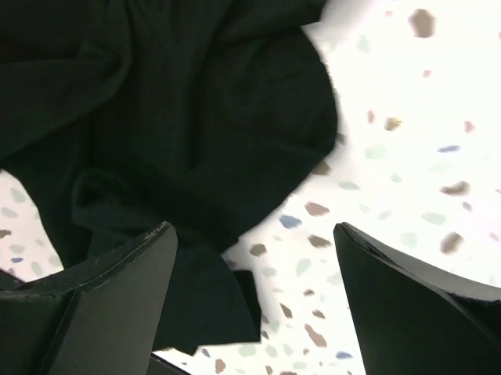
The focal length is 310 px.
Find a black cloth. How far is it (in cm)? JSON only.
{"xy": [185, 112], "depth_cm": 25.3}
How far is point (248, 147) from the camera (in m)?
0.262
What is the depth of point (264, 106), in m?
0.251
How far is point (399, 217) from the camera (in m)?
0.259
